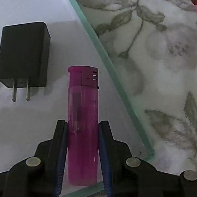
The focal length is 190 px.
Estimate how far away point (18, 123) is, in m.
0.151
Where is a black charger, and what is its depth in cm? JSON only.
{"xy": [23, 55], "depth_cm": 14.8}
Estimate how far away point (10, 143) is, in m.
0.144
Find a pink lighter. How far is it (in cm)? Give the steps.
Location: (82, 121)
Edge pixels: (68, 125), (97, 126)
Span in the image = √((97 - 68)² + (126 - 125)²) = 29 px
Real span ≈ 1.8 cm
Distance = focal length × real span / span in the image = 190 × 1.8 / 29 = 11.8 cm
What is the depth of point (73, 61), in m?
0.172
